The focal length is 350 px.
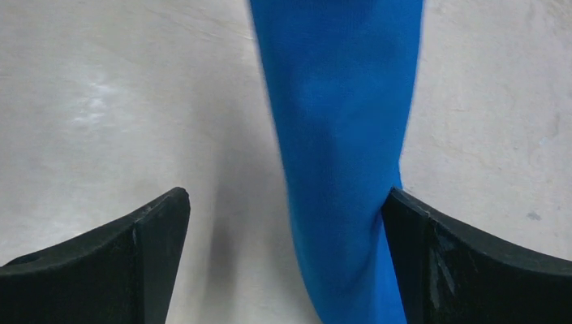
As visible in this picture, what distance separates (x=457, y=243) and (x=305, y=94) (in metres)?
0.055

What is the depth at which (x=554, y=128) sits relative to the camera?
0.803 ft

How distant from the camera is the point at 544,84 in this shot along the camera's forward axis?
0.817ft

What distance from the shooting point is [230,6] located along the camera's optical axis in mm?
213

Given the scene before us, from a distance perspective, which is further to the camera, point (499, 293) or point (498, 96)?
point (498, 96)

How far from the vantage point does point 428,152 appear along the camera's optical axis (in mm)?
223

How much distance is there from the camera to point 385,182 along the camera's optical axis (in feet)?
0.415

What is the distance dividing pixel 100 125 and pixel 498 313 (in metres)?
0.192

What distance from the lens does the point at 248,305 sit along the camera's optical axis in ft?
0.619

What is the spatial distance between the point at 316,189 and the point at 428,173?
5.12 inches

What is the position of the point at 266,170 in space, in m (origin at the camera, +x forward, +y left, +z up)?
(0.202, 0.011, -0.005)

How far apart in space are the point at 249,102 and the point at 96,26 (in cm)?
9.5

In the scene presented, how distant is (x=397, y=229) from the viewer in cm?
12.9

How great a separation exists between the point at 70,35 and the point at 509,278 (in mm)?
224

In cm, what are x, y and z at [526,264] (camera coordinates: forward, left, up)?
(6.8, -4.7, -2.0)

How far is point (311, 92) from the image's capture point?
9.8 centimetres

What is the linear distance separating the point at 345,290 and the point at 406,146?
0.108 metres

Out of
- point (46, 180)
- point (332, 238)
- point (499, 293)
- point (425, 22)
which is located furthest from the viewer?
point (425, 22)

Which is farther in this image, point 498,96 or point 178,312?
point 498,96

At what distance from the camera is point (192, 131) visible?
0.647 feet

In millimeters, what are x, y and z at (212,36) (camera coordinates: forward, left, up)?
(208, 43, 74)

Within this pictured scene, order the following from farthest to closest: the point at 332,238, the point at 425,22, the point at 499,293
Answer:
the point at 425,22 > the point at 332,238 > the point at 499,293

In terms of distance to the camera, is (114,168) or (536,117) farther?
(536,117)
